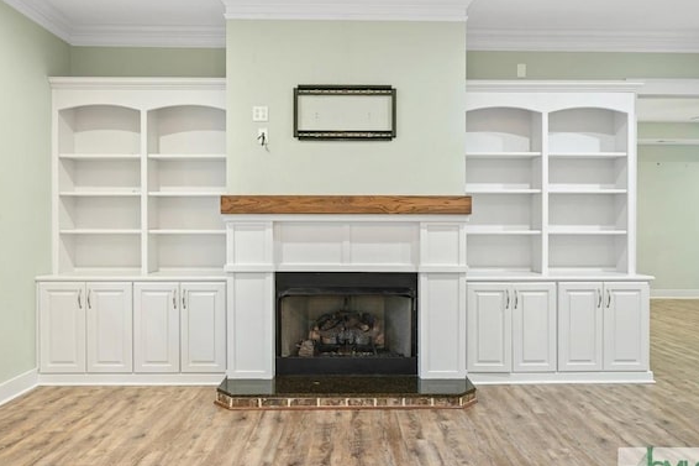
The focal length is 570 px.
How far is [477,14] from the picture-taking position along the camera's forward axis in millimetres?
4384

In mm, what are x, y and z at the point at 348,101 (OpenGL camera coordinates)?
(-4, 958, -4183)

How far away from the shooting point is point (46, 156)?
4.45 m

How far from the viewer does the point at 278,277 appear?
4205 millimetres

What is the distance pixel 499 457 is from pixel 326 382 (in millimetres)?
1405

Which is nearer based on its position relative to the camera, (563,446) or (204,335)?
(563,446)

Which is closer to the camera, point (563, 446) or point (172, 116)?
point (563, 446)

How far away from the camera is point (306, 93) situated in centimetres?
418

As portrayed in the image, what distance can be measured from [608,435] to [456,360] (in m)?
1.15

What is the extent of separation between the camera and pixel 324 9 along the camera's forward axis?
13.6 feet

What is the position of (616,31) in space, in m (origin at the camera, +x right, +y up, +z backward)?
(2.23, 1.68, -4.76)

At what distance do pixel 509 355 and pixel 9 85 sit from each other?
412cm

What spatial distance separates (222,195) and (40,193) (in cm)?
148

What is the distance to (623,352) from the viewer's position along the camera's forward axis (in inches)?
175

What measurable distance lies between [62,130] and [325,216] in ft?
7.52

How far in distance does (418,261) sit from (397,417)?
3.72 feet

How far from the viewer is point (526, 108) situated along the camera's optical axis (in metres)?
4.53

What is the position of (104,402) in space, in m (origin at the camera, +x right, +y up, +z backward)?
(-1.69, -1.16, -3.91)

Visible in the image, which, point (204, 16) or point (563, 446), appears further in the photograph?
point (204, 16)

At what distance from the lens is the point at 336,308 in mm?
4379

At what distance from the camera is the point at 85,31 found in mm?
4728
